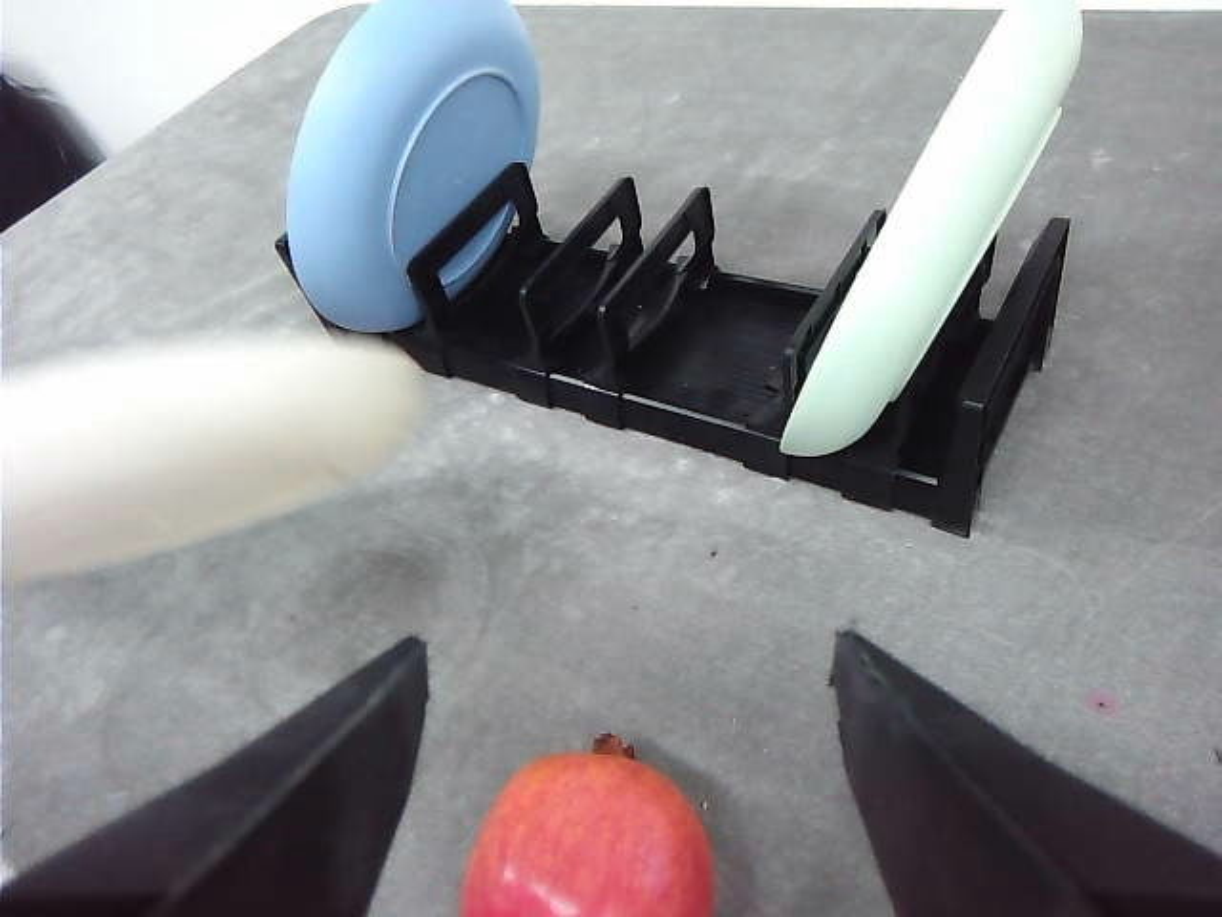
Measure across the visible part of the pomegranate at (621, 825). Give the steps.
Physical size ≈ 6.7 cm
Edges: (482, 825), (703, 825)
Apparent size = 703 - 482 = 221 px
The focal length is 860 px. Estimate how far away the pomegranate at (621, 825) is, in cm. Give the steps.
Distance = focal length × physical size / apparent size = 860 × 6.7 / 221 = 26.1 cm
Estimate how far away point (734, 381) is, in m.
0.44
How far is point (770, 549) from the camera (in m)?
0.38
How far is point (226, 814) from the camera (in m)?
0.08
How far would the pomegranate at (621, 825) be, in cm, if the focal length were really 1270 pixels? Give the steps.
Distance = focal length × physical size / apparent size = 1270 × 6.7 / 221 = 38.5 cm
